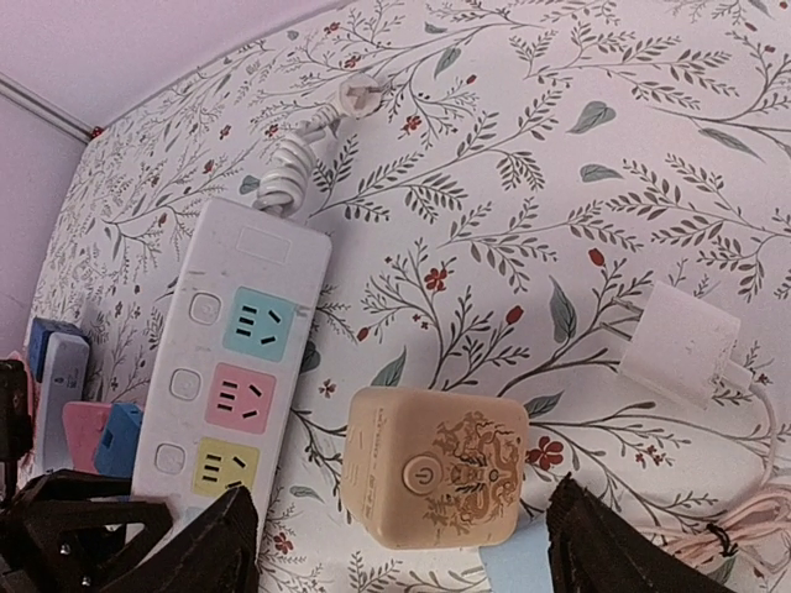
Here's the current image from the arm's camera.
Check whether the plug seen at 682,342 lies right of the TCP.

Yes.

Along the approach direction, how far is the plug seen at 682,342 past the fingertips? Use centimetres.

The plug seen at 682,342: 5.5 cm.

